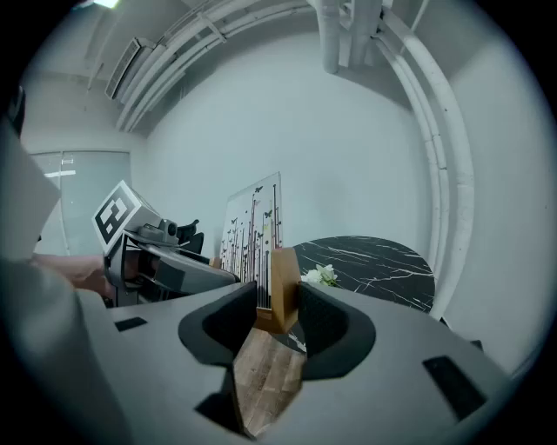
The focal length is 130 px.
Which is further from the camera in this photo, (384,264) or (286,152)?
(286,152)

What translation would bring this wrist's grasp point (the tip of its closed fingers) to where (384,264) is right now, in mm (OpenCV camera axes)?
(454, 135, 350)

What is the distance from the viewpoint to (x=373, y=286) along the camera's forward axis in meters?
0.37

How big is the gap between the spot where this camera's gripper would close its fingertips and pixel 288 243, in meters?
0.94

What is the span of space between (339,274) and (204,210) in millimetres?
1425

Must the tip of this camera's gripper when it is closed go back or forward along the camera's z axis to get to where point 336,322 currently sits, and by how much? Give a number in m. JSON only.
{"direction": "back", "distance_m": 0.044}

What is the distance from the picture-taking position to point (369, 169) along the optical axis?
29.27 inches

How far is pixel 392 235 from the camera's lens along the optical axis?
75.6 centimetres

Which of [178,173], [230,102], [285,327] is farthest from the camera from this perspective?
[178,173]

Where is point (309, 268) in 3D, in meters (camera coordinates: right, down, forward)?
(0.145, 0.232, 0.599)

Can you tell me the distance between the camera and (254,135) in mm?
1001

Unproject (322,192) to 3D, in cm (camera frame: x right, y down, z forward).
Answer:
(30.4, -19.6, 88.7)

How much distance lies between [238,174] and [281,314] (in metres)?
1.18

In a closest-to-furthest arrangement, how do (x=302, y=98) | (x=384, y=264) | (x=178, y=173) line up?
(x=384, y=264) → (x=302, y=98) → (x=178, y=173)

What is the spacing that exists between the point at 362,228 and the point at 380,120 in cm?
77.2

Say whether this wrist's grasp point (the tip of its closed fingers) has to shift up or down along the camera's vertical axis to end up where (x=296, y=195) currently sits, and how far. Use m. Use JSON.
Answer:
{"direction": "up", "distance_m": 0.234}

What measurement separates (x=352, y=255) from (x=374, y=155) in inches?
26.64

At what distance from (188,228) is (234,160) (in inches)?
28.25

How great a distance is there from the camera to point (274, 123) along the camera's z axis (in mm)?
916

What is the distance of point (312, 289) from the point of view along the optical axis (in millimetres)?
93

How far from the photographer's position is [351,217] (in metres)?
0.85

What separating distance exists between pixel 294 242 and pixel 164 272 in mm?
965

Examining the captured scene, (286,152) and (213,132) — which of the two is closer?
(286,152)

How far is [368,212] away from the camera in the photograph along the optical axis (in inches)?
31.40

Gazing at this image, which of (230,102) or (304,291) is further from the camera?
(230,102)

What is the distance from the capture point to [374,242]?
670 millimetres

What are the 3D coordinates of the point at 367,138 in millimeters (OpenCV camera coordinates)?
(593, -549, 699)
